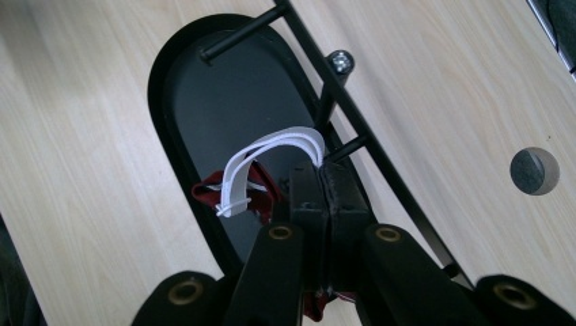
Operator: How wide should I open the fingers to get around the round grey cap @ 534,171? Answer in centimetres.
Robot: about 4.8 centimetres
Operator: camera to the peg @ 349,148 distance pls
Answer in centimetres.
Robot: about 10.0 centimetres
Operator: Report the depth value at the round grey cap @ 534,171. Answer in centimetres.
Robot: about 29.7 centimetres
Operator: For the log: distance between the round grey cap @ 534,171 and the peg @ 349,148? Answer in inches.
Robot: about 11.9 inches
